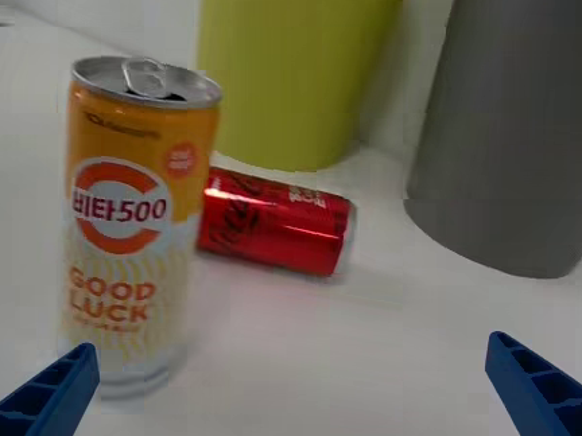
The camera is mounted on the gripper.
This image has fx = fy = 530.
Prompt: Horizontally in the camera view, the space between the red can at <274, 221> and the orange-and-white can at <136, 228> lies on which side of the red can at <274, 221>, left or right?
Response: left

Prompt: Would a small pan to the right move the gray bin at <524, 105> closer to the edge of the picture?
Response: no

